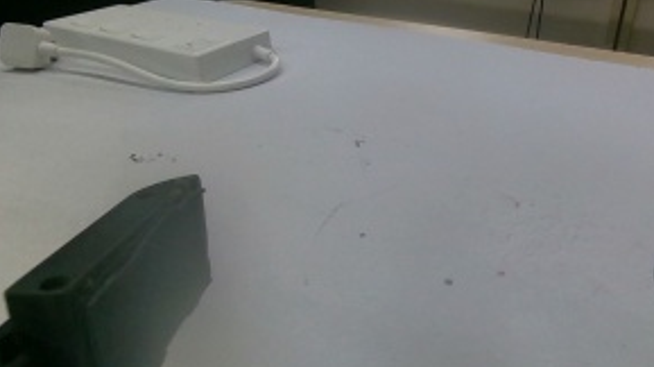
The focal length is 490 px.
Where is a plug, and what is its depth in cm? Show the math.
Position in the image: (26, 39)
Edges: (1, 46), (53, 46)
Apparent span = 53 - 1 = 52 px
Real span ≈ 4.4 cm
Distance = focal length · real span / apparent span = 490 · 4.4 / 52 = 41.5 cm
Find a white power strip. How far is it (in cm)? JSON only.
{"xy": [191, 48], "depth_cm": 38.3}
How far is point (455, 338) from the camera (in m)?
0.170
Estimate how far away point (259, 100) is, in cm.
35.2
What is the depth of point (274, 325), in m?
0.177
